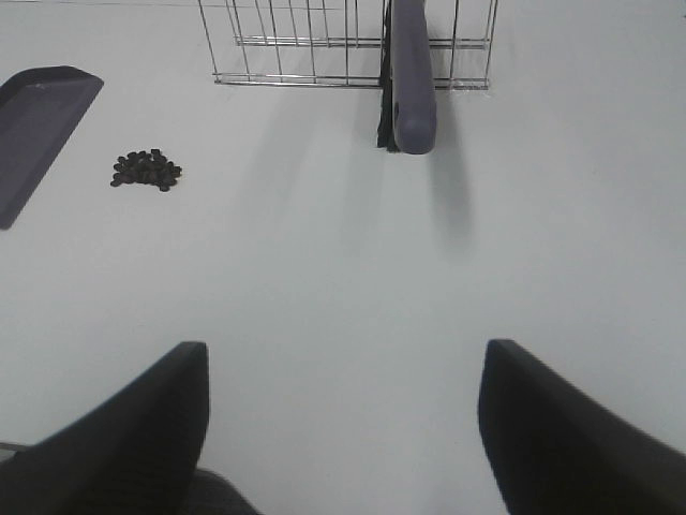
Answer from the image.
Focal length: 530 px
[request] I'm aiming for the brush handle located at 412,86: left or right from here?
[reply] right
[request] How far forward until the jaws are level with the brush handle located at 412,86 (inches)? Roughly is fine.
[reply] 10 in
